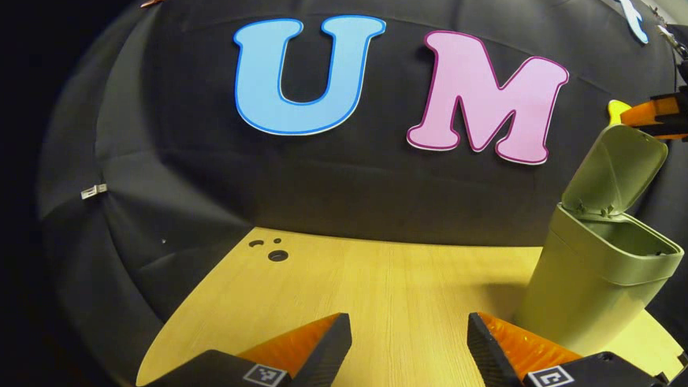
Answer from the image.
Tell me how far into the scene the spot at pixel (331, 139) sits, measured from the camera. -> 55.7 cm
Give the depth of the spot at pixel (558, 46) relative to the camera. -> 34.4 cm
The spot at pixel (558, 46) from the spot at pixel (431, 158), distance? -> 48.5 cm
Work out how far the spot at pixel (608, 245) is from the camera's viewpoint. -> 16.5 cm
